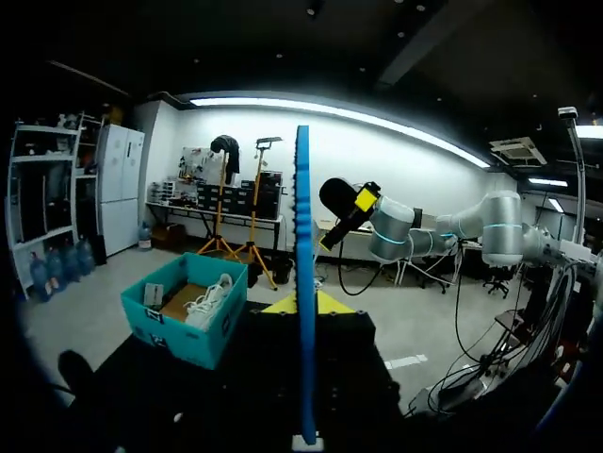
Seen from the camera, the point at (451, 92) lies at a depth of 2.06 metres.
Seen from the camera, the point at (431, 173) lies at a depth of 3.15 metres.
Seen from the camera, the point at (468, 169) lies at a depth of 3.14 metres.
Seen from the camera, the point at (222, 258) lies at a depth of 2.57 metres.
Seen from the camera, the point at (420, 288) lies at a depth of 2.70 metres.
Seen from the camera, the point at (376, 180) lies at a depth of 3.16 metres.
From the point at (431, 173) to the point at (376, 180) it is 1.21 metres.
